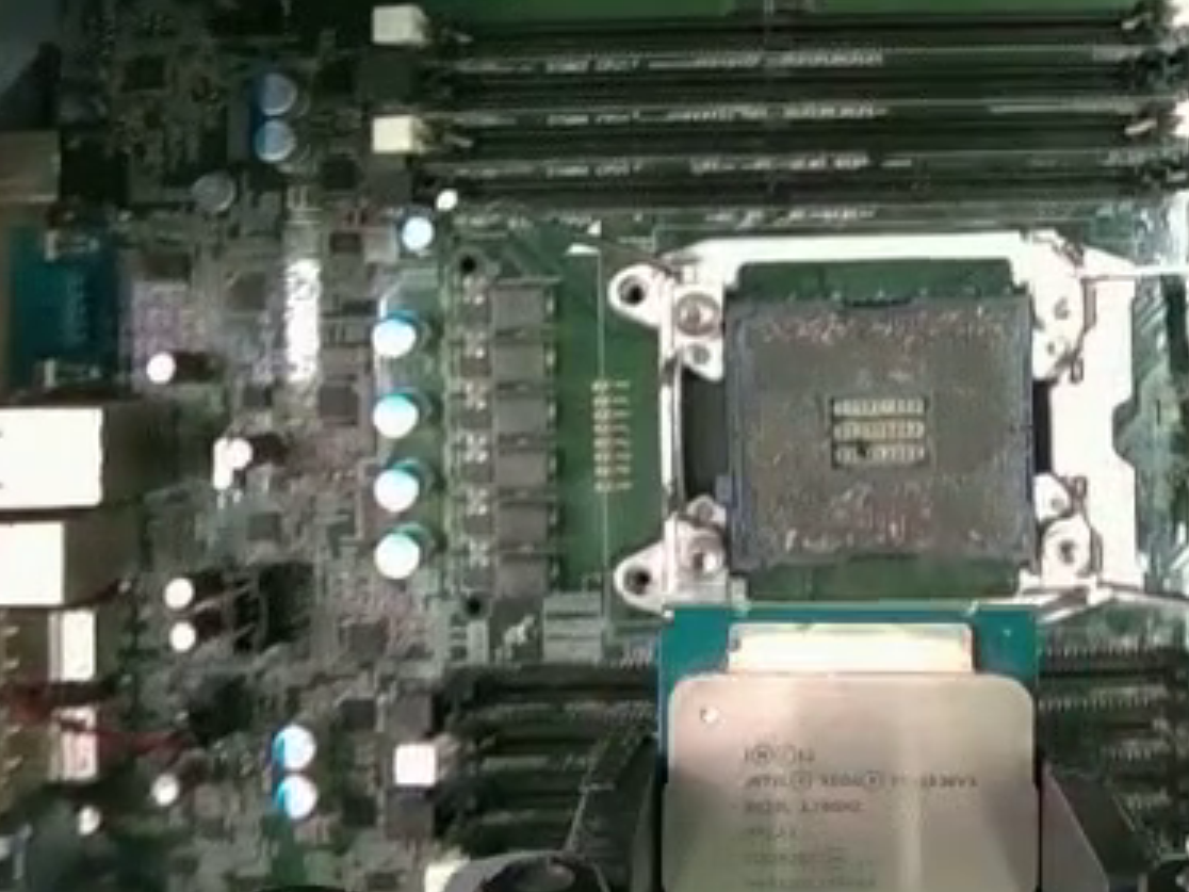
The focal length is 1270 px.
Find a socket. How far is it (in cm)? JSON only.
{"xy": [883, 436], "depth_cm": 25.8}
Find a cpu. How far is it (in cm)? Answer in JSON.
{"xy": [848, 800], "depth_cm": 14.9}
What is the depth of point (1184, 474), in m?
0.255
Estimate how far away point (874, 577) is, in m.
0.256
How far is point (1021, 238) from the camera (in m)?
0.260
